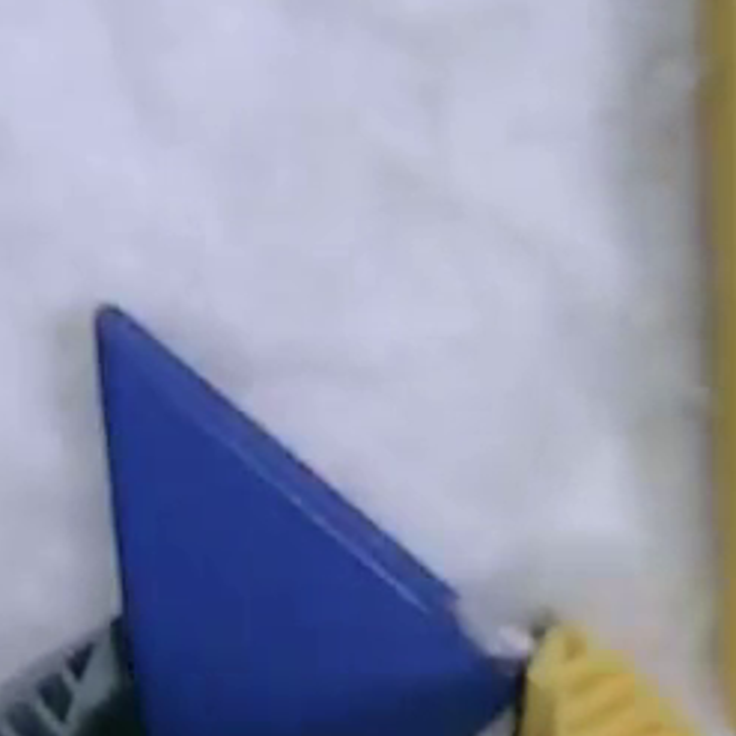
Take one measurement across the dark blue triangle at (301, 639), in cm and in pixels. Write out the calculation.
True span ≈ 2.9 cm
Edges: (123, 662), (460, 620)
Apparent span = √((460 - 123)² + (662 - 620)²) = 340 px
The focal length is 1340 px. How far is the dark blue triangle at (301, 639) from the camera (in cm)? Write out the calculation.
Depth = focal length · true span / apparent span = 1340 · 2.9 / 340 = 11.4 cm
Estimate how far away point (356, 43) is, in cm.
10.3
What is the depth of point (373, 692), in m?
0.11
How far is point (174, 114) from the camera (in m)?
0.11
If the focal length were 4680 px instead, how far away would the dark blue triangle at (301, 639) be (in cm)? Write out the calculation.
Depth = focal length · true span / apparent span = 4680 · 2.9 / 340 = 39.9 cm
